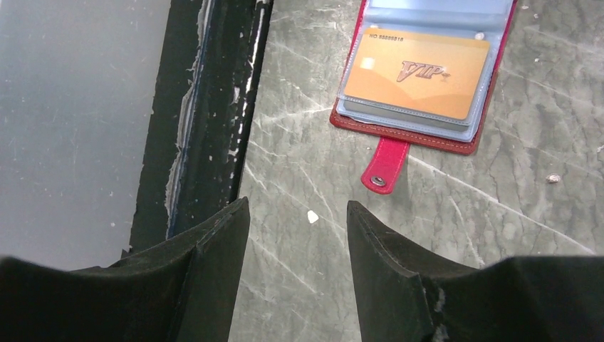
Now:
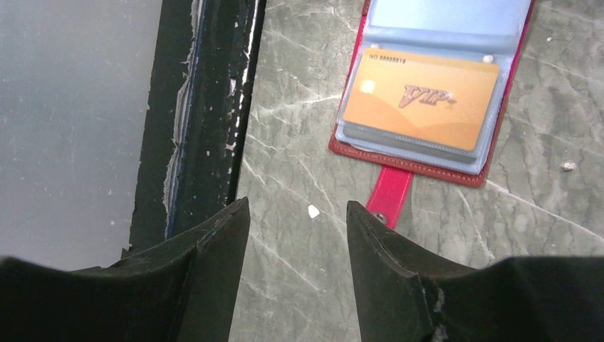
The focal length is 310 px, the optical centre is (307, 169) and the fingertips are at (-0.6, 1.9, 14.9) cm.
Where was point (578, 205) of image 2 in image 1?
[562, 215]
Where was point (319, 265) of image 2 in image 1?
[317, 268]
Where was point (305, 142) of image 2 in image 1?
[306, 150]
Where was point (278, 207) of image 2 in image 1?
[278, 212]
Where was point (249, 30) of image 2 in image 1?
[254, 40]
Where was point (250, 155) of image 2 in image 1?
[252, 161]
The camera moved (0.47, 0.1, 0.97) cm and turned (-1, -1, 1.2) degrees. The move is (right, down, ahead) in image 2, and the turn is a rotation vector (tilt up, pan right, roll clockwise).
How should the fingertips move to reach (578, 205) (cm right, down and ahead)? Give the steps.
In image 1: (562, 215)
Lens distortion: small
Corrected for the turn = (562, 215) rotated by (1, 1, -1.2) degrees = (571, 205)
Parallax in x = 571 - 578 = -7 px, too small to triangulate
Estimated depth ≈ 17.0 cm
Right of the camera ≈ 15.1 cm
Down from the camera ≈ 2.0 cm
Offset = (right, down, depth) - fingertips = (15.1, 2.0, 17.0) - (-0.6, 1.9, 14.9) = (15.7, 0.1, 2.1) cm
Between the fingers? no
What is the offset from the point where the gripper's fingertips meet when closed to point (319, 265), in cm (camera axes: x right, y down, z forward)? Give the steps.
In image 1: (317, 268)
Lens distortion: small
Corrected for the turn = (317, 268) rotated by (1, 1, -1.2) degrees = (324, 262)
Parallax in x = 324 - 319 = 5 px, too small to triangulate
Estimated depth ≈ 23.2 cm
Right of the camera = (x - centre x) * depth / focal length = (319 - 307) * 23.2 / 310 = 0.9 cm
Down from the camera = (y - centre y) * depth / focal length = (265 - 169) * 23.2 / 310 = 7.2 cm
Offset = (right, down, depth) - fingertips = (0.9, 7.2, 23.2) - (-0.6, 1.9, 14.9) = (1.5, 5.3, 8.3) cm
Between the fingers? no
